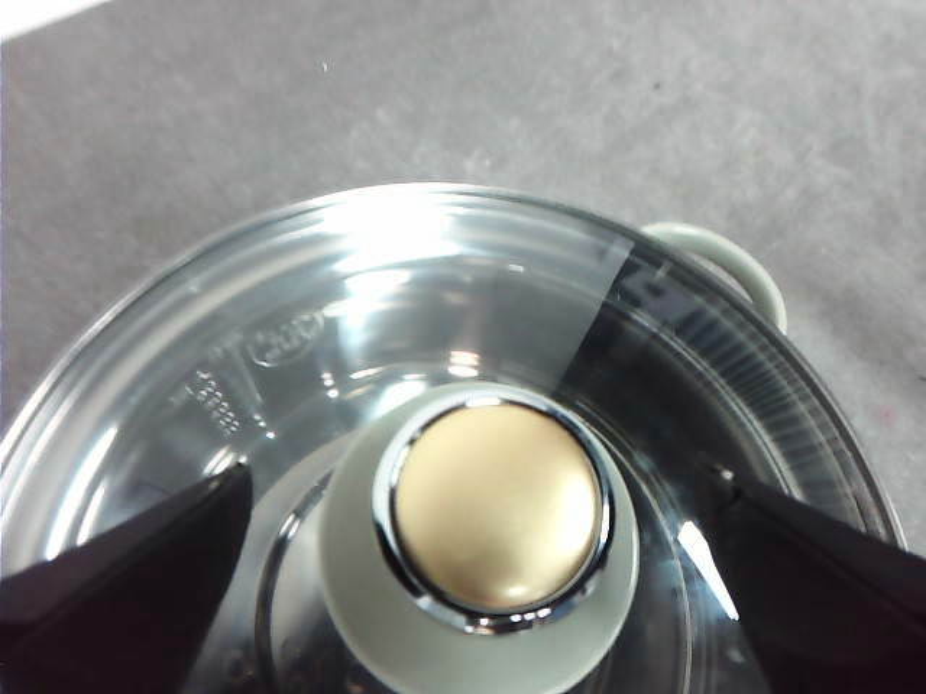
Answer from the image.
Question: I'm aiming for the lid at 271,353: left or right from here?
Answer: Left.

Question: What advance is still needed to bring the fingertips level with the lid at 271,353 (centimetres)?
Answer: About 8.1 cm.

